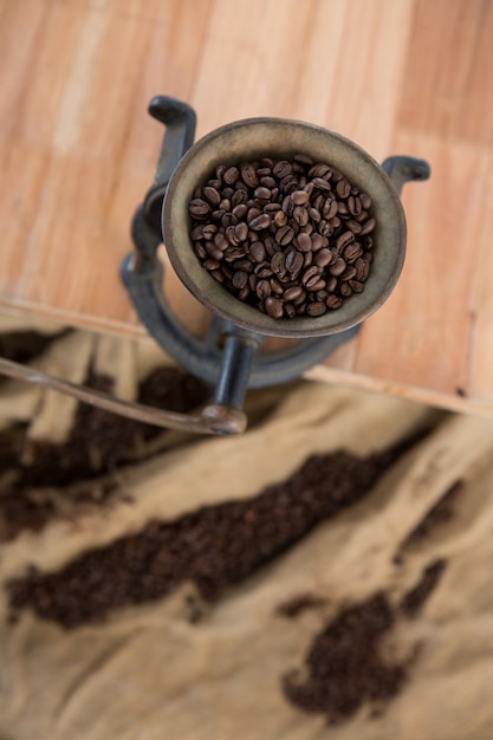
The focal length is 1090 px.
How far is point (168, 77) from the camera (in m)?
0.806
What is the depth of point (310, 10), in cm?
81.8
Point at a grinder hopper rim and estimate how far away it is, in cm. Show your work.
Position in the image: (283, 147)
Edges: (174, 175), (401, 267)
Size in the image = √((401 − 174)² + (267 − 175)²) = 245 px
Physical size ≈ 12.3 cm
Distance from the camera = focal length × physical size ÷ size in the image = 1090 × 12.3 ÷ 245 = 54.7 cm
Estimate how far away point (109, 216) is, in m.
0.798
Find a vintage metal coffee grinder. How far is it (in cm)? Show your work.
Position in the image: (228, 312)
Edges: (205, 426), (294, 123)
Size in the image = √((294 − 205)² + (426 − 123)²) = 316 px
Physical size ≈ 16.1 cm
Distance from the camera = focal length × physical size ÷ size in the image = 1090 × 16.1 ÷ 316 = 55.5 cm
